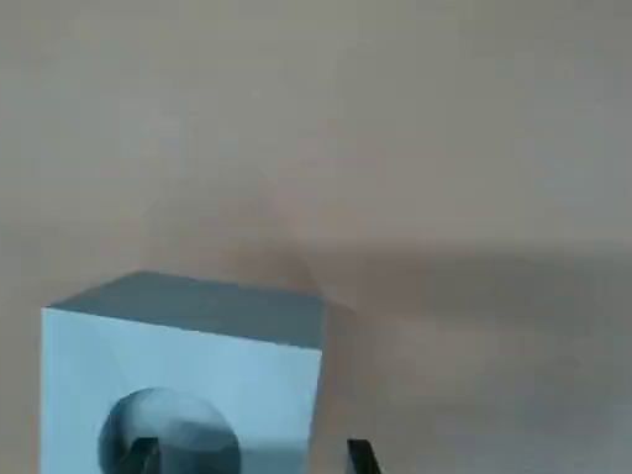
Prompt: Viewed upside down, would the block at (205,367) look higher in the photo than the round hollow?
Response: no

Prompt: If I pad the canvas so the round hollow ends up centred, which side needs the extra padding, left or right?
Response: left

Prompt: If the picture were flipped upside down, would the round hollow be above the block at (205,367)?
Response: yes

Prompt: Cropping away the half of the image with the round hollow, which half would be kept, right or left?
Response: right

